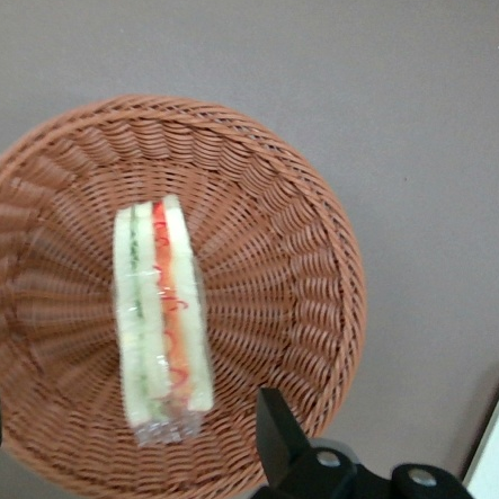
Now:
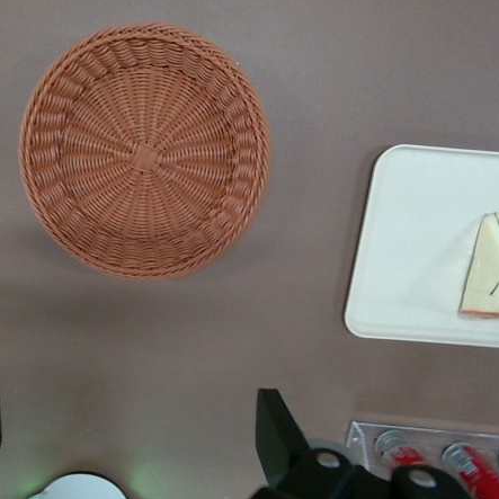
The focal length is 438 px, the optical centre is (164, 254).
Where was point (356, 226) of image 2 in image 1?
[459, 470]
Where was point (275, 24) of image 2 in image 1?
[395, 143]
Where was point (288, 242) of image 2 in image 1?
hidden
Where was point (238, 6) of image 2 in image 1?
[344, 105]
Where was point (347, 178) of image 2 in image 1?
[459, 394]
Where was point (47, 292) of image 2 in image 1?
out of view
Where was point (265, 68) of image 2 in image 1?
[366, 204]
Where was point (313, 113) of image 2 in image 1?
[427, 287]
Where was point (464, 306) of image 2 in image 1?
out of view
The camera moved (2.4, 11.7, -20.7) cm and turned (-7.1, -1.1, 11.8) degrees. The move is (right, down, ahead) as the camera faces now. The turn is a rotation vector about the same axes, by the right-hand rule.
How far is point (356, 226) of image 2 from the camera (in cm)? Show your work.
Match in image 1: (459, 470)
Lens distortion: small
Corrected for the turn = (459, 470) rotated by (7.1, 1.1, -11.8) degrees = (490, 347)
Disparity in x = 490 − 356 = 134 px
Pixels from centre = 490 − 164 = 326 px
Depth = (focal length × move right − pixels from centre × move ahead) / disparity = (438 × 2.4 − 326 × (-20.7)) / 134 = (1051.2 − (-6748.2)) / 134 = 7799.4 / 134 = 58.2 cm
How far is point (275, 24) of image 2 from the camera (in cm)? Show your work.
Match in image 1: (395, 143)
Lens distortion: small
Corrected for the turn = (395, 143) rotated by (7.1, 1.1, -11.8) degrees = (382, 33)
Disparity in x = 382 − 275 = 107 px
Pixels from centre = 382 − 164 = 218 px
Depth = (focal length × move right − pixels from centre × move ahead) / disparity = (438 × 2.4 − 218 × (-20.7)) / 107 = (1051.2 − (-4512.6)) / 107 = 5563.8 / 107 = 52.0 cm
